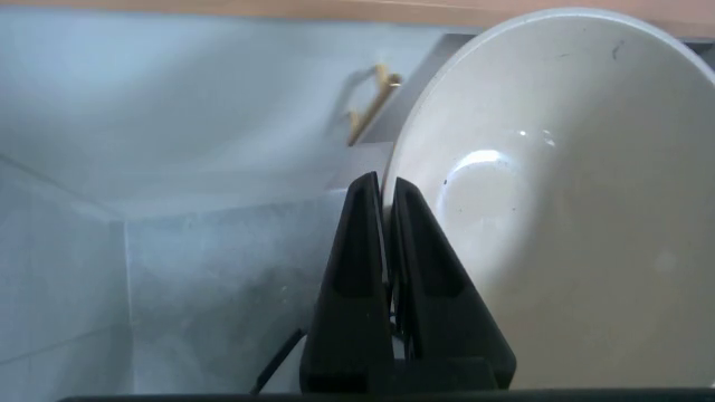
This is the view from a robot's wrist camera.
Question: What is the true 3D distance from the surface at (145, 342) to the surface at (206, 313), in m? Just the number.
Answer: 0.134

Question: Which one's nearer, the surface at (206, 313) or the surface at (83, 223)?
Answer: surface at (83, 223)

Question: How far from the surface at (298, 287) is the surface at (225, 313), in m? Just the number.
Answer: 0.178

